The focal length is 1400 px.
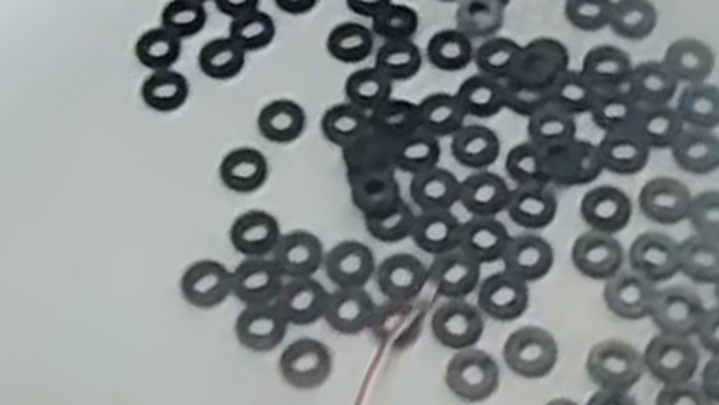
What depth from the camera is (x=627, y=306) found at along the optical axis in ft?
0.941

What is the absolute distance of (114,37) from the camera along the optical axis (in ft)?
1.070

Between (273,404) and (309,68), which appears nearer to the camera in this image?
(273,404)

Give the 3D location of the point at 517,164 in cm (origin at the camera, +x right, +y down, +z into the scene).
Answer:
(3.4, -0.8, 30.3)

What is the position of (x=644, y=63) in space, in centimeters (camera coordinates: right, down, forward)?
(6.4, -3.1, 31.1)

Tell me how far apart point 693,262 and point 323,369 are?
0.263 ft

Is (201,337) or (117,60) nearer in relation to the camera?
(201,337)

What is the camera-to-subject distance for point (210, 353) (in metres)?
0.288

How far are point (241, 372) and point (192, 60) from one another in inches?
3.05

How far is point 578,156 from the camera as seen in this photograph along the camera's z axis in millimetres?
302

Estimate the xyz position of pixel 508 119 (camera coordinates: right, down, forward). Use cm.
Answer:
(3.3, -1.8, 30.8)

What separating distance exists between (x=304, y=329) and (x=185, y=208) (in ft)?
0.127

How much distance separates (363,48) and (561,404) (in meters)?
0.095

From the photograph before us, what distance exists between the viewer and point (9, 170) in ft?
1.015

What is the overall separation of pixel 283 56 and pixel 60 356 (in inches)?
3.34

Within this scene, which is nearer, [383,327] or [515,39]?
[383,327]

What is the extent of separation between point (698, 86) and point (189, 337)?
12.4 centimetres

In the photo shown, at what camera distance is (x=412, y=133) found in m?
0.308

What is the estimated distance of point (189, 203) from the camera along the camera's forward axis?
305 millimetres

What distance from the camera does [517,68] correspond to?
0.313 m

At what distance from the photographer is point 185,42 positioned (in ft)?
1.064
